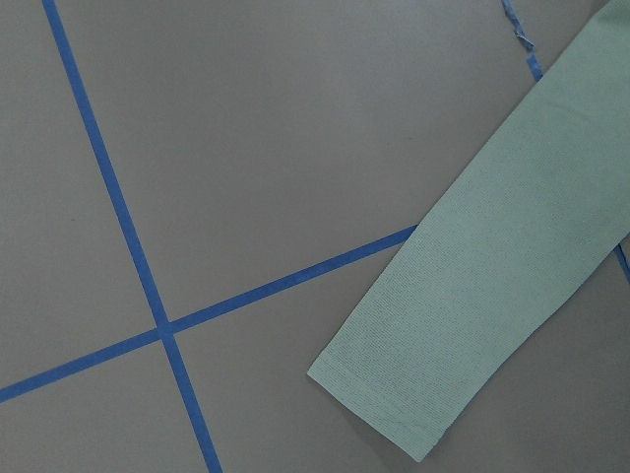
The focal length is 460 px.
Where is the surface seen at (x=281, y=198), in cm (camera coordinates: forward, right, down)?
(39.5, -3.0, -3.5)

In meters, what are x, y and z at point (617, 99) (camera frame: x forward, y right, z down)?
(0.439, 0.291, -0.135)

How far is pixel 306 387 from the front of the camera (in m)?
0.377

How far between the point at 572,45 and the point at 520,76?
63mm

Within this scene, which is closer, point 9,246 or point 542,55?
point 9,246

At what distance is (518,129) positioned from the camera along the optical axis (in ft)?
1.388

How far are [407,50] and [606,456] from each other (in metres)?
0.399

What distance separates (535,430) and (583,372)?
2.59 inches

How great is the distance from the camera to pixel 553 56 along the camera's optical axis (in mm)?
439

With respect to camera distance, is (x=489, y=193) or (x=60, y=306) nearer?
(x=60, y=306)

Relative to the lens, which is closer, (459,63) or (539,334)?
(539,334)

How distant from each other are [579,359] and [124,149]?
43.3 centimetres

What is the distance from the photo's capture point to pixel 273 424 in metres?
0.370

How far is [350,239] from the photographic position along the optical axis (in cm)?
39.6

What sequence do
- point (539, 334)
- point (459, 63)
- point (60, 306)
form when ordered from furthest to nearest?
point (459, 63) > point (539, 334) > point (60, 306)

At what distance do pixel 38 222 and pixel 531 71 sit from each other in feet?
1.506

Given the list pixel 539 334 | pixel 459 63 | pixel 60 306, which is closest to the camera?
pixel 60 306

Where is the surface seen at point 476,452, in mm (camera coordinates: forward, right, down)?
(382, 135, 178)

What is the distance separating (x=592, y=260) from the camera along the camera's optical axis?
0.410m

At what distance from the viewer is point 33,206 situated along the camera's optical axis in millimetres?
375

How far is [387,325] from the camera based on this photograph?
0.386 metres

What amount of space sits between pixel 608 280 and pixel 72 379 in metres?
0.466

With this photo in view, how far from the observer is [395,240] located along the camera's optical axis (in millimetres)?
400
